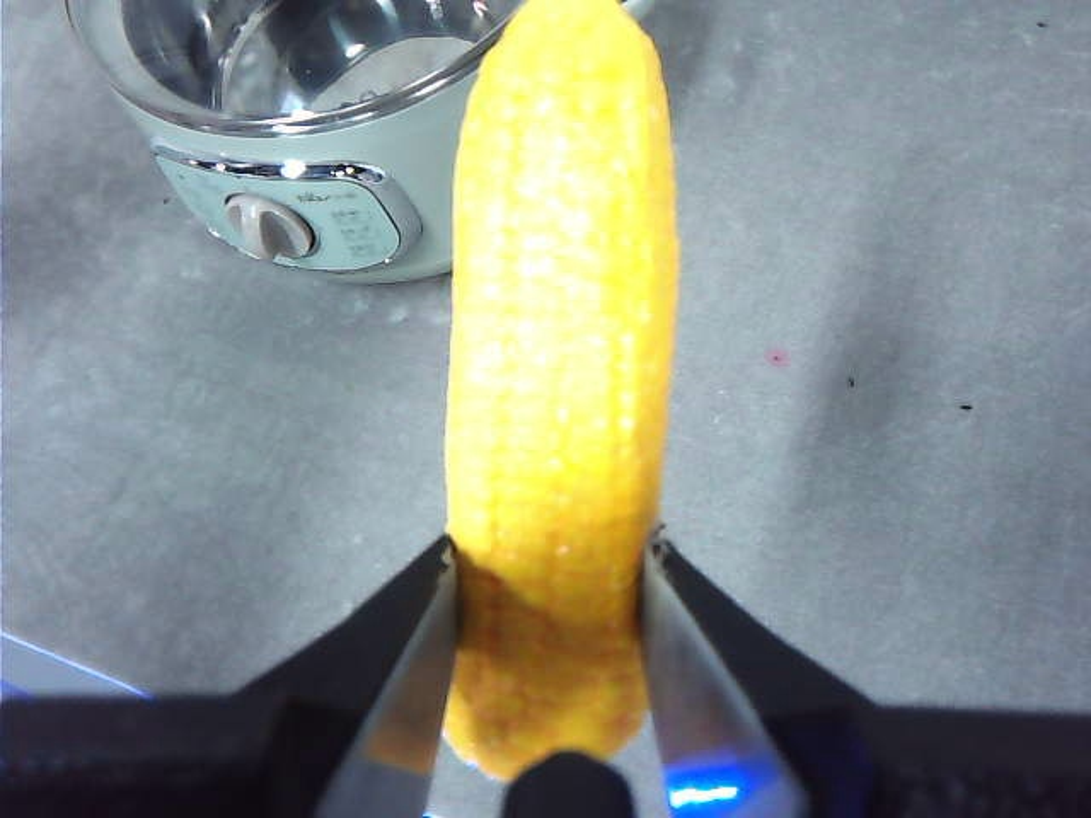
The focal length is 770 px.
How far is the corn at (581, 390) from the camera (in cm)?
12.0
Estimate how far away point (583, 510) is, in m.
0.115
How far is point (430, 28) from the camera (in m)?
0.457
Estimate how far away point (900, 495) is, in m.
0.354
